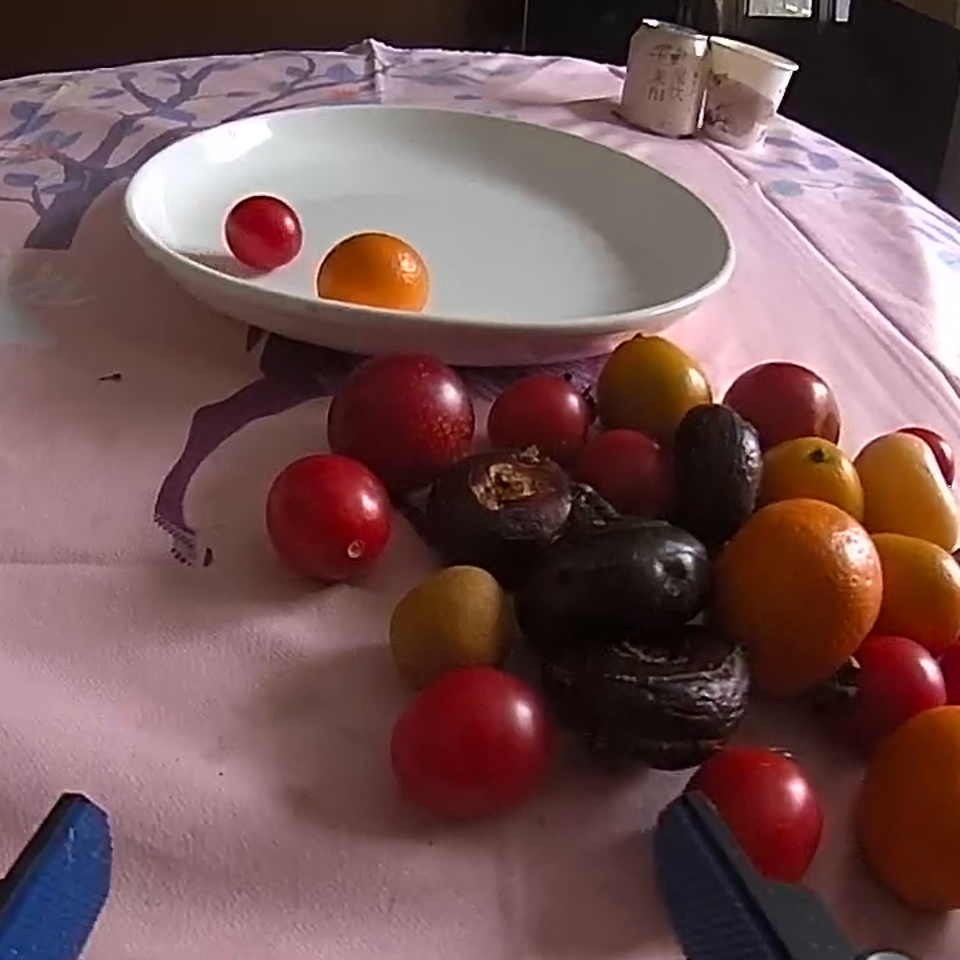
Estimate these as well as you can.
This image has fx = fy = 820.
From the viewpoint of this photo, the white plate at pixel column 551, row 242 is 14 inches away.
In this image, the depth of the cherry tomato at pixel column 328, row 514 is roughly 8 inches.
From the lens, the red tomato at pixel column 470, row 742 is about 6 inches away.
